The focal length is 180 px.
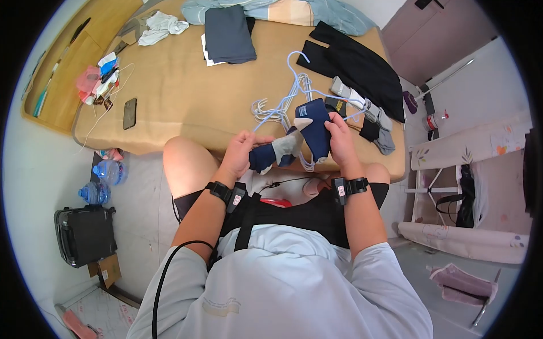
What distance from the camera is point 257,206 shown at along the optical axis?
51.8 centimetres

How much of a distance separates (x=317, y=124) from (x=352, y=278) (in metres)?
0.384

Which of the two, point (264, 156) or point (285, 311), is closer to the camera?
point (285, 311)

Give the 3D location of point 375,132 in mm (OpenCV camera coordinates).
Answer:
(441, -161, 640)

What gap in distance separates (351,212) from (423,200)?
1.088 m

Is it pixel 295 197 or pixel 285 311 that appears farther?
pixel 295 197

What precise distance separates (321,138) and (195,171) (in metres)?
0.350

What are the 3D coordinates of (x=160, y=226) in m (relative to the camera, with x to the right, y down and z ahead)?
(-0.706, 0.360, 0.908)

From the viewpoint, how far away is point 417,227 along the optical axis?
0.779m

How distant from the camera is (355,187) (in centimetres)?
39.2

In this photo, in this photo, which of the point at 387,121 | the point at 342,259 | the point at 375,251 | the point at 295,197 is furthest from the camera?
the point at 295,197

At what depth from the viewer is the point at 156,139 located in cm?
59.2

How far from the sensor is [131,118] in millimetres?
554

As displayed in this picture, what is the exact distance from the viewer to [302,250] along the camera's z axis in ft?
1.221

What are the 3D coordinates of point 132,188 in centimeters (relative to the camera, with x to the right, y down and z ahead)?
(-94.2, 12.6, 90.4)

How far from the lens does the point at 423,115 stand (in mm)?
1146

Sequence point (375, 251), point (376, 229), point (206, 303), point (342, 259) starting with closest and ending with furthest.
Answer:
point (206, 303) < point (375, 251) < point (376, 229) < point (342, 259)

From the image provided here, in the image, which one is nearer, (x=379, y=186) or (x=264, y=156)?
(x=264, y=156)

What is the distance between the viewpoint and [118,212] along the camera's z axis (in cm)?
85.4

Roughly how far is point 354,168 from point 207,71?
68.0 cm

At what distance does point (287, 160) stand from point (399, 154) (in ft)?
1.819

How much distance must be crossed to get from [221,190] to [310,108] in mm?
308

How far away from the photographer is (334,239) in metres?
0.447
